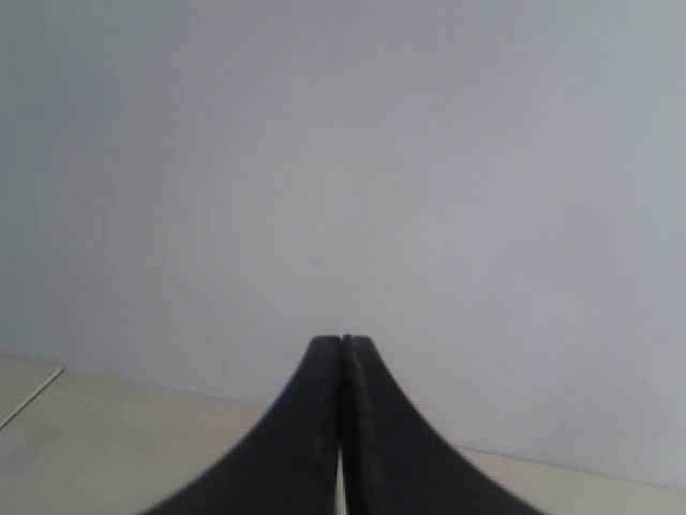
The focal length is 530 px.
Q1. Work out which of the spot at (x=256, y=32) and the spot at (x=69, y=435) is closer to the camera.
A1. The spot at (x=256, y=32)

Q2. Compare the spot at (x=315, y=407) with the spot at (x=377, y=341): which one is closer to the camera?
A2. The spot at (x=315, y=407)

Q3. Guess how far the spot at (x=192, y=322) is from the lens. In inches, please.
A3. 28.4 inches

